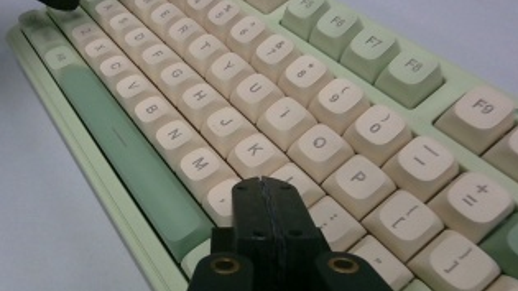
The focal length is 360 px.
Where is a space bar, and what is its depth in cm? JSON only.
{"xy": [178, 219], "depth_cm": 12.6}
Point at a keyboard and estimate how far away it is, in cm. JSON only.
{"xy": [211, 86], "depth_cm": 16.1}
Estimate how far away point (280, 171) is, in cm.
12.7
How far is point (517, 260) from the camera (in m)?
0.10
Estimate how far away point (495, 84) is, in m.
0.17
